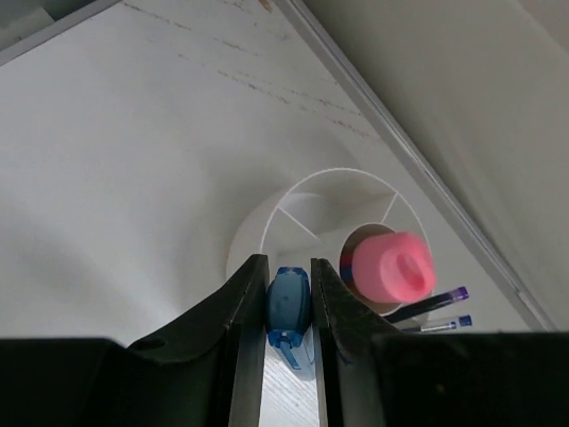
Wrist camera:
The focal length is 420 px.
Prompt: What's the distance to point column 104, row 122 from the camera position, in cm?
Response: It's about 33.0 cm away.

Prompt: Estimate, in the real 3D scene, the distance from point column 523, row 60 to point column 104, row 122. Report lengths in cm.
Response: It's about 35.1 cm.

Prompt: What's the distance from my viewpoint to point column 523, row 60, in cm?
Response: I'd estimate 34.6 cm.

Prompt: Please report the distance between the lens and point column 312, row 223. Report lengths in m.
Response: About 0.373 m from the camera.

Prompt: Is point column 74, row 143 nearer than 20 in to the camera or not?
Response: yes

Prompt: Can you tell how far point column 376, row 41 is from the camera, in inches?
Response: It's about 17.9 in away.

